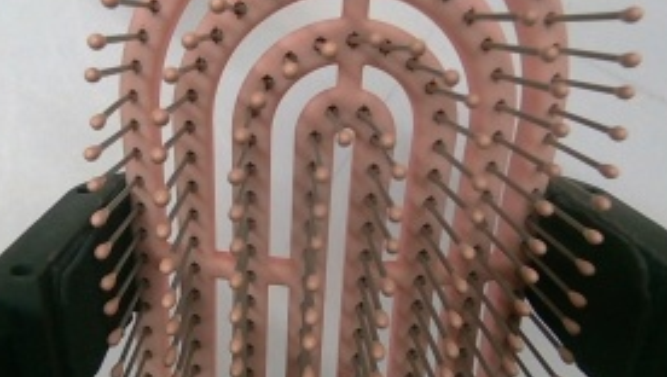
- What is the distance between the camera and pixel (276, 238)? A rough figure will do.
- 20 cm
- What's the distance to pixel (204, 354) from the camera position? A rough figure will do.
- 9 cm
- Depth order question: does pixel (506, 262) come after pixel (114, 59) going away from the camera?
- no
